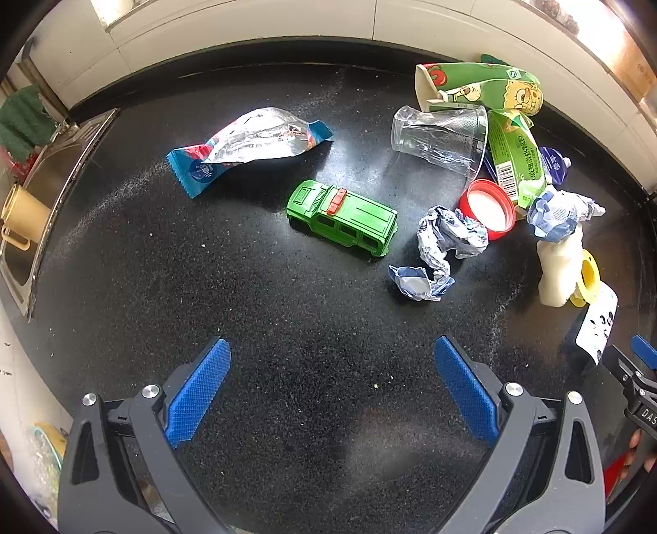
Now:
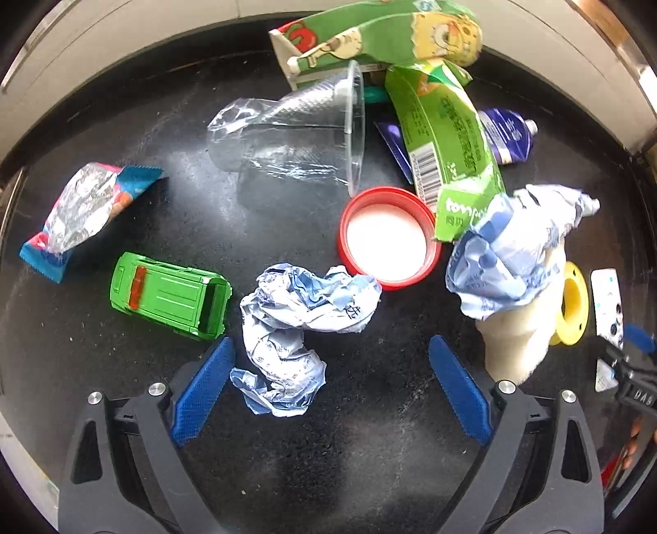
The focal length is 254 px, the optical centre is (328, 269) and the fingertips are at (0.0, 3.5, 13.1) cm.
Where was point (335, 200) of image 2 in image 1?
[456, 183]
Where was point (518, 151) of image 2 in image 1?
[556, 177]
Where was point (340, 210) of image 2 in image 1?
[459, 190]
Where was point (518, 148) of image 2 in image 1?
[556, 175]
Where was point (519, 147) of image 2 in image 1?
[557, 174]
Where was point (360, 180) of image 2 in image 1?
[478, 172]
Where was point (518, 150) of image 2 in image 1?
[556, 176]
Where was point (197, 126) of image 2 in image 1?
[353, 113]
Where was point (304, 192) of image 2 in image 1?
[439, 174]
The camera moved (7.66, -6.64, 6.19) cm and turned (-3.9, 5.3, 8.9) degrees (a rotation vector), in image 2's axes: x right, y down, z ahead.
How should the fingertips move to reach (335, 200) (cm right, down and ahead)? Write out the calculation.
Same point in image 1: (456, 183)
Lens distortion: too large to triangulate
Estimated depth ~ 13.7 cm
Right of the camera = (x - centre x) * depth / focal length = (335 - 328) * 13.7 / 254 = 0.4 cm
Down from the camera = (y - centre y) * depth / focal length = (200 - 269) * 13.7 / 254 = -3.7 cm
Offset = (right, down, depth) - fingertips = (0.4, -3.7, 13.7) - (0.0, 3.5, 13.1) = (0.4, -7.2, 0.6) cm
If I closed now, would that point be between the fingertips? no
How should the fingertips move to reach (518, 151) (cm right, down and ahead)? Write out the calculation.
Same point in image 1: (556, 177)
Lens distortion: too large to triangulate
Estimated depth ~ 14.4 cm
Right of the camera ~ 15.2 cm
Down from the camera ~ -9.4 cm
Offset = (right, down, depth) - fingertips = (15.2, -9.4, 14.4) - (0.0, 3.5, 13.1) = (15.2, -12.9, 1.3) cm
If I closed now, would that point be between the fingertips? no
